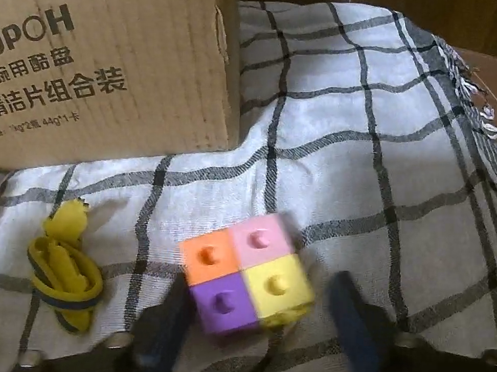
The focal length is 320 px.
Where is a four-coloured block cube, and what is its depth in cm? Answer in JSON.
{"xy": [247, 279], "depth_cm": 10.7}
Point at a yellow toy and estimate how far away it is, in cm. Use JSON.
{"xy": [68, 281], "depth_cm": 11.3}
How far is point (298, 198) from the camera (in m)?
0.14
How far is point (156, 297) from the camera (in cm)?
11.7
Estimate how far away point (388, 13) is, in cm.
24.8
